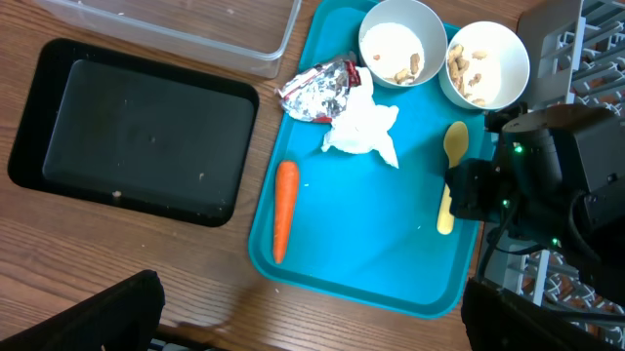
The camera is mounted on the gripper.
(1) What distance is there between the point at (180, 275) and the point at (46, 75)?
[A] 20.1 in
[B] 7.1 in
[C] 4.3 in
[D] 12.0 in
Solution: D
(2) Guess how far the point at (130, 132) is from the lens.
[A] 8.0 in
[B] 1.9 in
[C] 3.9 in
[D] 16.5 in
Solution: D
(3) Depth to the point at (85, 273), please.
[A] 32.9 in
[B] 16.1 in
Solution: B
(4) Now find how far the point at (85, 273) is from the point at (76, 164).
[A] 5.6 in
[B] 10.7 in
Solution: A
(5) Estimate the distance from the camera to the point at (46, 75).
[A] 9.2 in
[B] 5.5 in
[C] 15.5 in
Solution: C
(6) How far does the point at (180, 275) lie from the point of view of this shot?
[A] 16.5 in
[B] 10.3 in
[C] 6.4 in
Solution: A
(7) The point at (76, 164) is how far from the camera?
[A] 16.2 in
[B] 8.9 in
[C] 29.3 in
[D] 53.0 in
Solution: A
